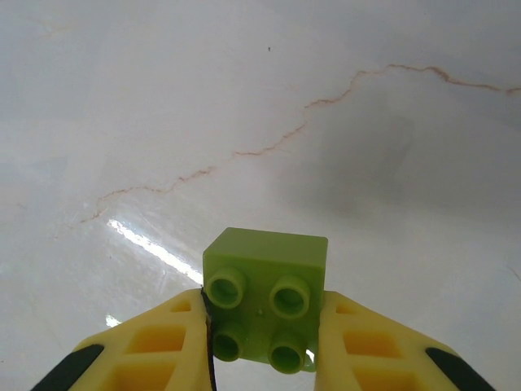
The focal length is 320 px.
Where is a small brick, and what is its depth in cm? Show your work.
Position in the image: (264, 285)
Edges: (254, 361), (267, 231)
Size in pixels = sqrt((267 - 254)^2 + (361 - 231)^2) = 131 px
Physical size: about 3.6 cm
Depth = focal length * physical size / size in pixels = 320 * 3.6 / 131 = 8.8 cm
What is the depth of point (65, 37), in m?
0.141
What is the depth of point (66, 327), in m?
0.182
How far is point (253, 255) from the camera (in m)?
0.081
